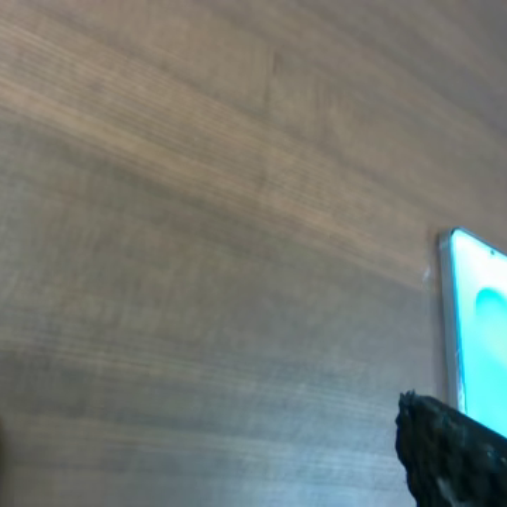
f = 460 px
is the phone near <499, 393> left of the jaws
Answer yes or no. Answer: no
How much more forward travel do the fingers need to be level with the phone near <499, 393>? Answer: The approach-axis offset between the TCP and the phone near <499, 393> is 94 millimeters.
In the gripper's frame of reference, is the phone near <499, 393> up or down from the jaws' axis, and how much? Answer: The TCP, moving up or down in the gripper frame to center on the phone near <499, 393>, needs to go 82 millimeters down.
